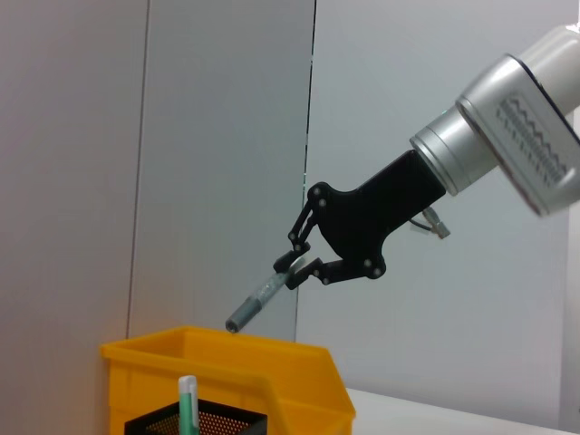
From where the picture was taken, pixel (394, 233) is about 86 centimeters away.
The depth of pixel (288, 151) is 87 centimeters.
Of pixel (185, 145) and pixel (171, 393), the shallower in depth is pixel (171, 393).
Of the pair pixel (485, 256) and pixel (137, 23), the one farther out is pixel (485, 256).
The Euclidean distance from pixel (401, 29) to pixel (185, 145) measures 43 centimeters.
By my estimate, pixel (401, 29) is 87 centimeters from the camera.
The direct distance between pixel (485, 256) and pixel (137, 23) works out to 57 centimeters.
